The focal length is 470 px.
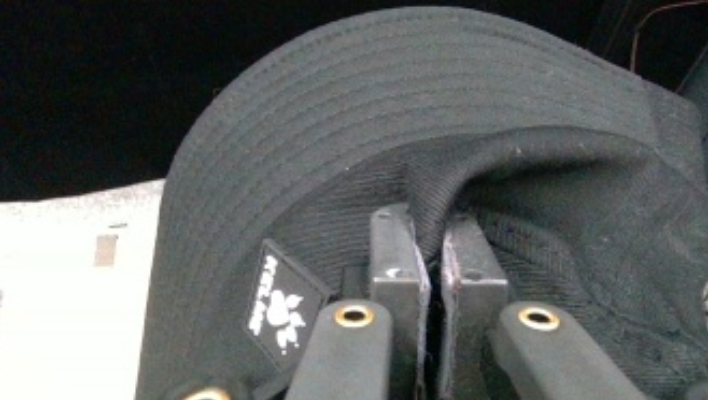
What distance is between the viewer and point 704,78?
1.140 meters

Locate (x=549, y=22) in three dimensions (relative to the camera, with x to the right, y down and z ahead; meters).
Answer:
(0.537, -0.487, 1.263)

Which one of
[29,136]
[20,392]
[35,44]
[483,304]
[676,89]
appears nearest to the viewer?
[483,304]

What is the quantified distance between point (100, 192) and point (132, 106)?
0.291 metres

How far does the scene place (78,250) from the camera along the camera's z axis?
0.495 m

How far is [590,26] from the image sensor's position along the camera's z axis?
1.312 meters

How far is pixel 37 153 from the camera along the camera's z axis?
1080 millimetres

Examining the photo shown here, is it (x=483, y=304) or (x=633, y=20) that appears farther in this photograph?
(x=633, y=20)

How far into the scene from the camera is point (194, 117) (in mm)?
1138

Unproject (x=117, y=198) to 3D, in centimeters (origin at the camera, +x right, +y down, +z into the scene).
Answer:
(-60.8, -0.3, 122.4)

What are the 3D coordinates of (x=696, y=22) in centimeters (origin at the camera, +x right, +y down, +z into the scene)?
(85.3, -44.3, 113.1)

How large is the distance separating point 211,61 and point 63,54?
0.280 metres

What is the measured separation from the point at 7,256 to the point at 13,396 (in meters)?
0.937

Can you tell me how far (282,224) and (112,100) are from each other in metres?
1.079

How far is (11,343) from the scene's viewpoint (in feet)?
1.392

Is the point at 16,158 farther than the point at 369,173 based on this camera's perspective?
Yes

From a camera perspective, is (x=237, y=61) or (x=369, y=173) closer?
(x=369, y=173)

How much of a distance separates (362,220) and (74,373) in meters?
0.411

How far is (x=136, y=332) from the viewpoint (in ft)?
1.430

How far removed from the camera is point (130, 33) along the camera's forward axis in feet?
3.105

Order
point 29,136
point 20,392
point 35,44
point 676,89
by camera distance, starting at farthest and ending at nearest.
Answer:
point 676,89 > point 29,136 > point 35,44 > point 20,392

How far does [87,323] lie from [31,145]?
81.3 cm

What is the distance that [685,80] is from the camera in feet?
3.883
